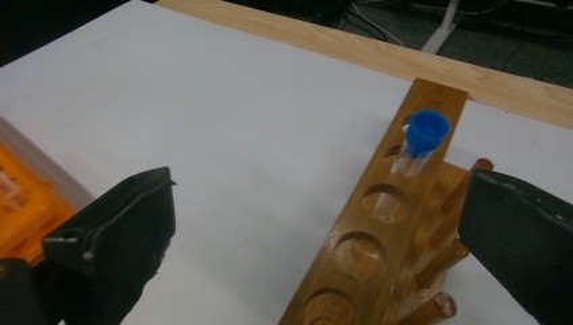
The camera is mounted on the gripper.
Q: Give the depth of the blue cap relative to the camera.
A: 0.127 metres
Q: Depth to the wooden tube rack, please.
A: 0.121 metres
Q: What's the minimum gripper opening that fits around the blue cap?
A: 0.014 metres
